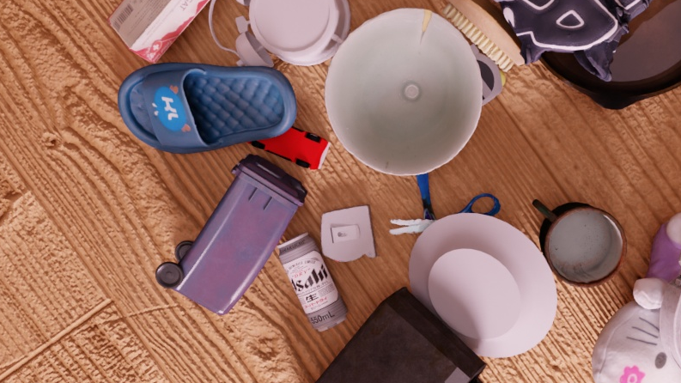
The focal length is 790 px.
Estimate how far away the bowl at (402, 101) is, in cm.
85.5
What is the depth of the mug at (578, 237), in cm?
85.2
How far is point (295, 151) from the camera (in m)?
0.875
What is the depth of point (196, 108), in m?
0.829
